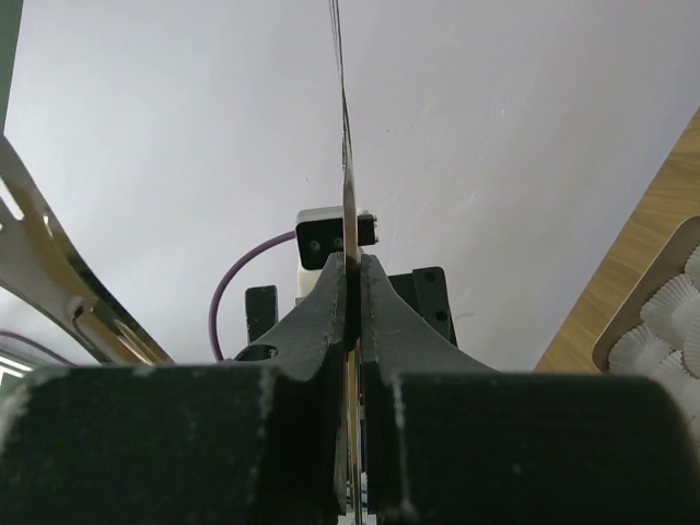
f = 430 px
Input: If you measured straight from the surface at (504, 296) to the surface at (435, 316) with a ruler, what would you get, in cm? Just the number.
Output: 43.2
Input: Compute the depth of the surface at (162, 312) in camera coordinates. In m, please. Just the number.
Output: 0.691
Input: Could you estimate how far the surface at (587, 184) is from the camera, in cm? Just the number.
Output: 62.8
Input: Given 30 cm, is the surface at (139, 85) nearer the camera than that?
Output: No.
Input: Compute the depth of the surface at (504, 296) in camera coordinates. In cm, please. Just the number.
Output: 66.6
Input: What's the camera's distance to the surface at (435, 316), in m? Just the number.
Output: 0.274
